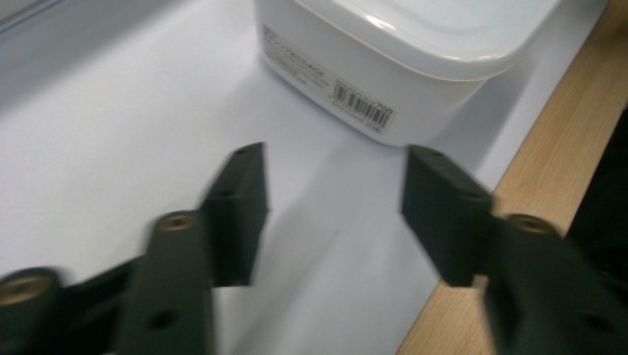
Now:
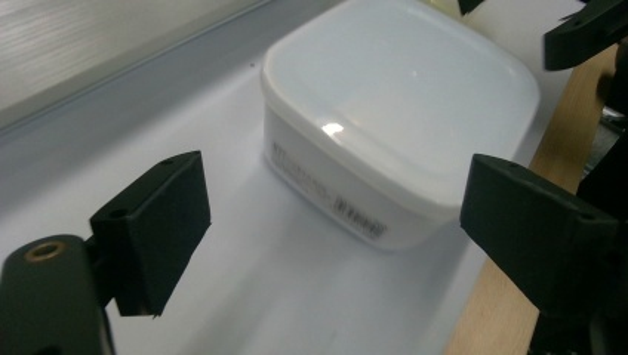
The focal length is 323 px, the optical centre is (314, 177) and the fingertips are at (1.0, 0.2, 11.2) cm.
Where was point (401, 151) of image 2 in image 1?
[405, 5]
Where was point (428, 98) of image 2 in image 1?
out of view
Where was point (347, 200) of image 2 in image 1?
[347, 83]
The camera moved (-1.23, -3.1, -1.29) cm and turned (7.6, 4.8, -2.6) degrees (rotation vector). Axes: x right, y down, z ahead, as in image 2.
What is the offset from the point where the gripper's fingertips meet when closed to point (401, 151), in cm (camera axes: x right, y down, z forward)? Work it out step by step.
Same point in image 1: (405, 5)
Lens distortion: small
With the camera's turn undone = (405, 5) rotated by (-7.6, -4.8, 2.6) degrees = (378, 63)
Shift in y = 63 - 151 = -88 px
Pixels from centre = 63 - 177 = -114 px
Depth = (focal length × move down - pixels from centre × move ahead) / shift = (323 × (-3.1) - (-114) × (-1.29)) / (-88) = (-1001.3 - 147.06) / (-88) = -1148.36 / (-88) = 13.0 cm
Right of the camera = (x - centre x) × depth / focal length = (401 - 314) × 13.0 / 323 = 3.5 cm
Down from the camera = (y - centre y) × depth / focal length = (151 - 177) × 13.0 / 323 = -1.0 cm
Offset = (right, down, depth) - fingertips = (3.5, -1.0, 13.0) - (1.0, 0.2, 11.2) = (2.5, -1.2, 1.8) cm
If I closed now, would that point be between the fingertips? no
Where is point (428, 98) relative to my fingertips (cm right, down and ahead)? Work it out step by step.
Same point in image 1: out of view, so can't triangulate
Depth ≈ 14.6 cm
Right of the camera = (x - centre x) × depth / focal length = (428 - 314) × 14.6 / 323 = 5.2 cm
Down from the camera = (y - centre y) × depth / focal length = (98 - 177) × 14.6 / 323 = -3.6 cm
Offset = (right, down, depth) - fingertips = (5.2, -3.6, 14.6) - (1.0, 0.2, 11.2) = (4.2, -3.8, 3.4) cm
If I closed now, would that point be between the fingertips? no
